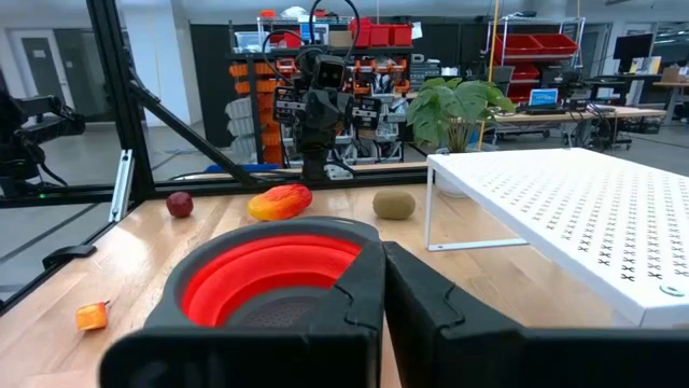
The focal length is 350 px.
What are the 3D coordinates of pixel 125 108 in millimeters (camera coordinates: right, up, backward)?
(-423, 168, -660)

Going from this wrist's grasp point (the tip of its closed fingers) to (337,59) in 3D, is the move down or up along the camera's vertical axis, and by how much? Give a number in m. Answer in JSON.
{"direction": "up", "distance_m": 0.249}

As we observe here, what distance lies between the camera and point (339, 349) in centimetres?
3.4

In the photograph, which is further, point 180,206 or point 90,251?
point 180,206

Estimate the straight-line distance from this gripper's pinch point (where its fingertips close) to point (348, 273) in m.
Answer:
0.03

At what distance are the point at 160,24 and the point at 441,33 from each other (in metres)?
3.78

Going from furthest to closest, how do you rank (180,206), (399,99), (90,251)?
(399,99) > (180,206) > (90,251)

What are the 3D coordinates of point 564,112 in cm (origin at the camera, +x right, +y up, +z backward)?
(162.3, 62.1, -256.2)

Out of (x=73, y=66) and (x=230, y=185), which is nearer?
(x=230, y=185)

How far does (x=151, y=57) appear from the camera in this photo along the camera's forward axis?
4.71m

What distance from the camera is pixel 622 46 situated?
483.5cm

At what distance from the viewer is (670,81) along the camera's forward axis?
4834 mm

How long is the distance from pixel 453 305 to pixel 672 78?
22.345 feet

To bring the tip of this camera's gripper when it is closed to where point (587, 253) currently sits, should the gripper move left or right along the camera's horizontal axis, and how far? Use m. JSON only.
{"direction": "right", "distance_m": 0.135}

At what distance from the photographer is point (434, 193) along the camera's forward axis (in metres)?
0.72

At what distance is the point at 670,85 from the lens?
15.626ft

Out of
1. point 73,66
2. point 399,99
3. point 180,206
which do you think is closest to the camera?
point 180,206

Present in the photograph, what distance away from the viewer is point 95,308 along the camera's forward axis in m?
0.35

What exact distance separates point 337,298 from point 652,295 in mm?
182

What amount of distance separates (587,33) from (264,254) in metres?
6.26

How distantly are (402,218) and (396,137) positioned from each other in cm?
187.9

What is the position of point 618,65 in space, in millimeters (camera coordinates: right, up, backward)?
(3883, 1868, -4907)

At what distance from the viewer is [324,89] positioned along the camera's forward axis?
0.58m

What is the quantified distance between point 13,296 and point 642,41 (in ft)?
21.58

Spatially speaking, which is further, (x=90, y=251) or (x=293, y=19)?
(x=293, y=19)

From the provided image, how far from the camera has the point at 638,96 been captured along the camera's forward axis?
15.901ft

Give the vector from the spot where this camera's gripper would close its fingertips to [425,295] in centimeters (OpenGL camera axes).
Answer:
(0.5, -0.1, 4.0)
